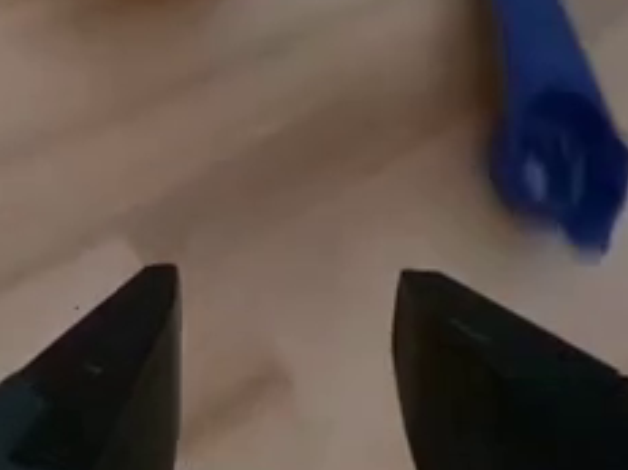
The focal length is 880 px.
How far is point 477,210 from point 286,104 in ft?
0.265

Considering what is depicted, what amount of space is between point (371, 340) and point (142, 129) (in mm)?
98

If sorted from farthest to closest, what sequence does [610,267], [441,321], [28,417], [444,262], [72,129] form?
[610,267] > [444,262] > [72,129] > [441,321] > [28,417]

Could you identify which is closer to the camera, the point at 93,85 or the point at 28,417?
the point at 28,417

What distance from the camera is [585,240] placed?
1.039 ft

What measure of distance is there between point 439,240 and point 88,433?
24.7 centimetres

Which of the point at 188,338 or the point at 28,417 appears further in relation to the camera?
the point at 188,338

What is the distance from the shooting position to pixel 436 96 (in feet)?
1.024

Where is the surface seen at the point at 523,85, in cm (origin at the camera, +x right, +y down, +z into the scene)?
(6.9, -5.0, 30.1)

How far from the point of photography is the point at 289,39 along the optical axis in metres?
0.283

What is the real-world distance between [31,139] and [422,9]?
0.497 feet

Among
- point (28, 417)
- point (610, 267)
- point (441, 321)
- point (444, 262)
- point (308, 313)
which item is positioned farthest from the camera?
point (610, 267)

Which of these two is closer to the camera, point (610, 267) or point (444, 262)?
point (444, 262)

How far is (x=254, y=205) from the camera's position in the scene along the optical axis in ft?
0.880

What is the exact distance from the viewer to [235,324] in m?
0.260

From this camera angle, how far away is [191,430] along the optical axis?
248 millimetres

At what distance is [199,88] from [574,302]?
160mm

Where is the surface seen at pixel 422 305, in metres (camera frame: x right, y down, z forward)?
(0.011, 0.007, 0.095)

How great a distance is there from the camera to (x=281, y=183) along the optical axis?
27.4 centimetres

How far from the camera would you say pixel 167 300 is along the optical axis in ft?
0.305

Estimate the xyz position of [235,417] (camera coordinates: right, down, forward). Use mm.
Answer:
(-23, 52, 256)

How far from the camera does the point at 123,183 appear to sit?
0.247 meters

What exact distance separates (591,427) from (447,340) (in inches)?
0.79
